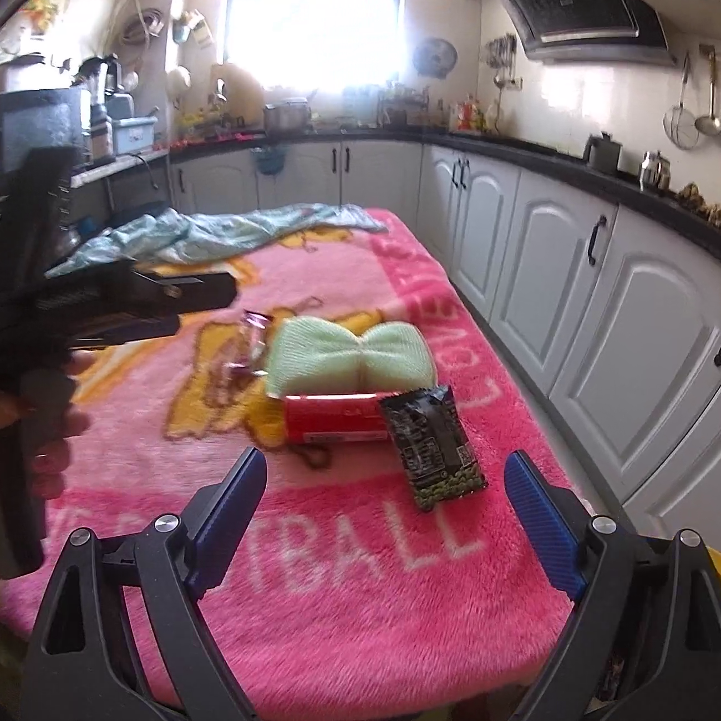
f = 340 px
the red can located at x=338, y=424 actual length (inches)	3
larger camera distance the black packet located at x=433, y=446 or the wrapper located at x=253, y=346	wrapper
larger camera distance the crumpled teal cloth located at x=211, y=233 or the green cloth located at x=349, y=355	crumpled teal cloth
